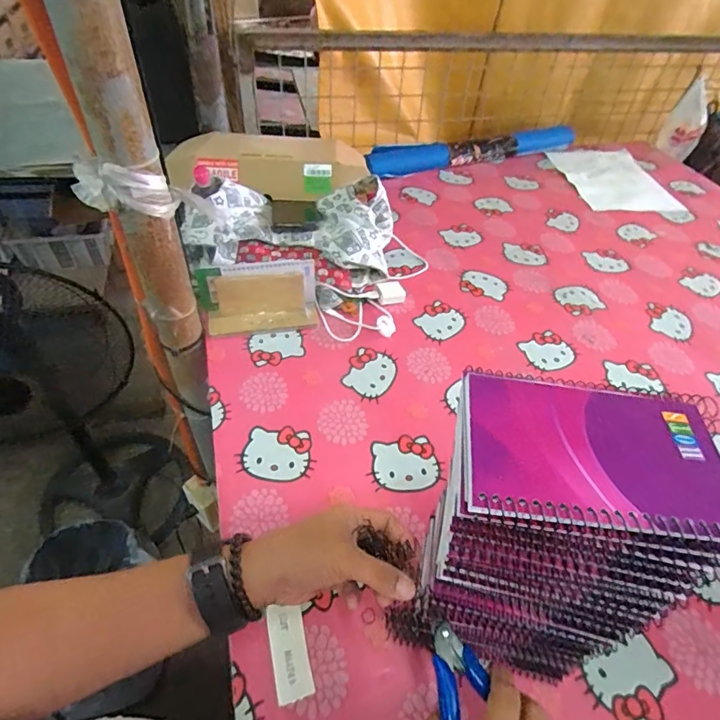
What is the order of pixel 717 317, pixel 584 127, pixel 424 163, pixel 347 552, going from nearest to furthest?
pixel 347 552 → pixel 717 317 → pixel 424 163 → pixel 584 127

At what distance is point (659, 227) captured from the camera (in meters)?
0.961

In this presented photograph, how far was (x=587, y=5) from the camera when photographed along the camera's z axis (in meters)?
1.276

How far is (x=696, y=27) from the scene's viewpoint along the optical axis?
4.461 feet

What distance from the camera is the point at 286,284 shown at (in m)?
0.668

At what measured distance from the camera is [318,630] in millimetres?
427

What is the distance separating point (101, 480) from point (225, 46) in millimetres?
1229

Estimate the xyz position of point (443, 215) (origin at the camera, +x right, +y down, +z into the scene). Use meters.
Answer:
(0.172, -0.300, 0.948)

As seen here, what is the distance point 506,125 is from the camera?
1234mm

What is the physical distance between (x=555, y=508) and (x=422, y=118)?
3.707ft

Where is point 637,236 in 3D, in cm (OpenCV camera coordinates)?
(56.5, -25.2, 93.1)

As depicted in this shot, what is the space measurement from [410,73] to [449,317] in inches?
26.30

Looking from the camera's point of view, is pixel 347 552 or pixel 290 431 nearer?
pixel 347 552

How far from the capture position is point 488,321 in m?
0.722

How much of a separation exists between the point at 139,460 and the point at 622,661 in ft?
4.548

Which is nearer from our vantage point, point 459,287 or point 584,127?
point 459,287

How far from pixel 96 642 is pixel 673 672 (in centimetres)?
48.1

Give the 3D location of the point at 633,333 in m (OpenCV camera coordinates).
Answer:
(0.434, -0.042, 0.725)

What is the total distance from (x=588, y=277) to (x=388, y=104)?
0.629m

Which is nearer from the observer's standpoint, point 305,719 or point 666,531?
point 666,531

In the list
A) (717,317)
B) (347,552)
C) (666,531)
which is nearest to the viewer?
(666,531)

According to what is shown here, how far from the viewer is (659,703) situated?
0.401 m

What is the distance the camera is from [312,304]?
0.702 m
